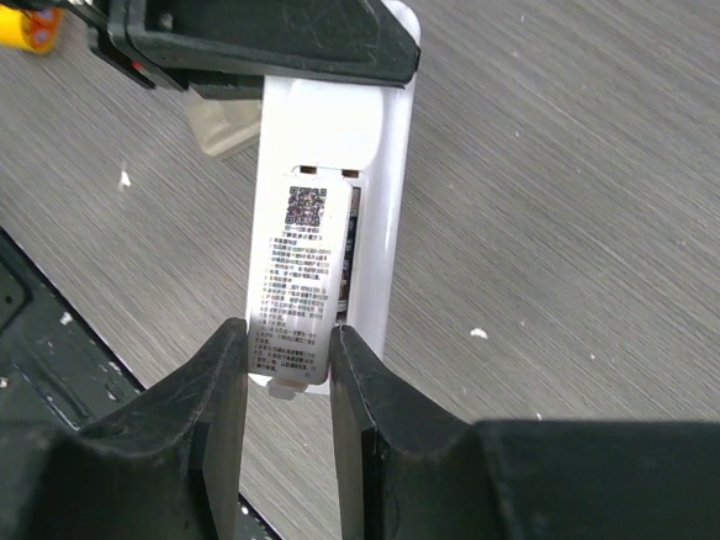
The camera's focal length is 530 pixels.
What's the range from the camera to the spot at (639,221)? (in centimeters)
approximately 34.7 centimeters

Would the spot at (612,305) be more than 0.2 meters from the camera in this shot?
yes

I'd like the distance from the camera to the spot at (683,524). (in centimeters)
approximately 3.3 centimeters

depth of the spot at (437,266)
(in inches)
approximately 14.1 inches

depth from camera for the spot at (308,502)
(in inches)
approximately 14.0 inches

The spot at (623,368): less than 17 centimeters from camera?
no

